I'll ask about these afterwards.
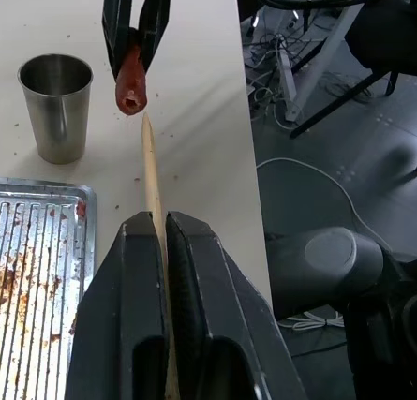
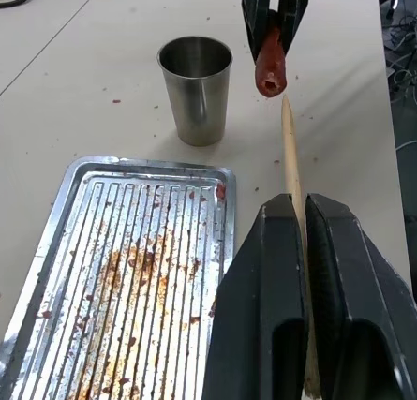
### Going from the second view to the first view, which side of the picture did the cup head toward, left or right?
left

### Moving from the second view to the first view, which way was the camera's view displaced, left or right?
right

